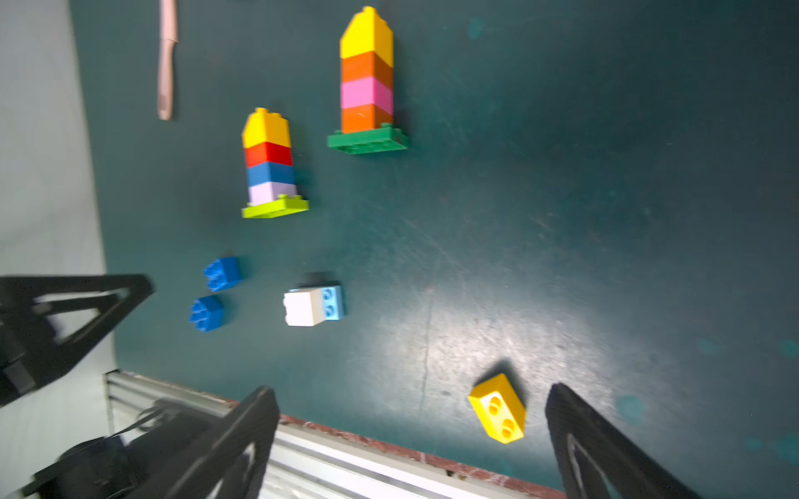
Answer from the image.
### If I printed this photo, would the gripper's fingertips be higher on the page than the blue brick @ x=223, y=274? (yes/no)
no

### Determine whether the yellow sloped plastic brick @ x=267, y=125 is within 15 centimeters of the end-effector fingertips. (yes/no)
no

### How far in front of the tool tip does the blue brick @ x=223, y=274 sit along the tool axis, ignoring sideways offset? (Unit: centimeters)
23.5 centimeters

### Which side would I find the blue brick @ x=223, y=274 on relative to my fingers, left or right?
left

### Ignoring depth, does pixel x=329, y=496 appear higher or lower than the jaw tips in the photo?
lower

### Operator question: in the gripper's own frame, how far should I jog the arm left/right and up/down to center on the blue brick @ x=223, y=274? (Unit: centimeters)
left by 23.2 centimeters, down by 10.0 centimeters

